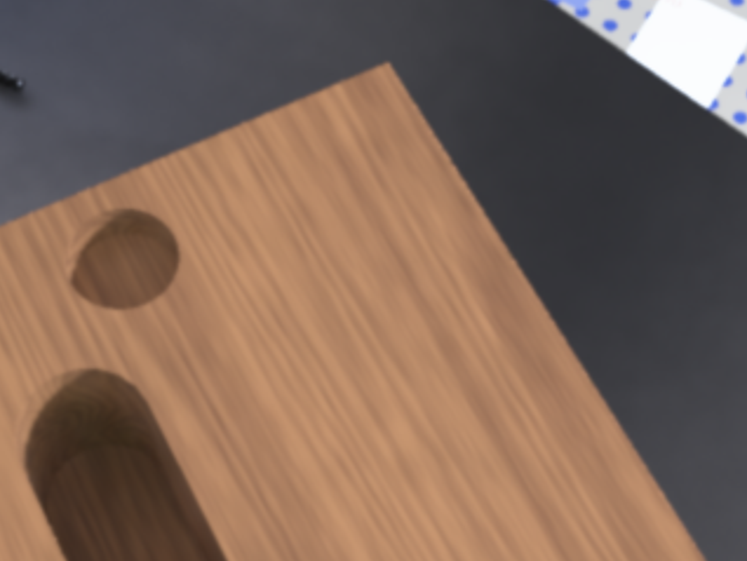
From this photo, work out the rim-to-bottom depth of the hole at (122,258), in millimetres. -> ~11 millimeters
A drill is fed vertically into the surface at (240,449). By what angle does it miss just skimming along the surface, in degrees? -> ~90 degrees
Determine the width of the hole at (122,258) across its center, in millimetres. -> ~25 millimeters
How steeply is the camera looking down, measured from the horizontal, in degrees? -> ~62 degrees
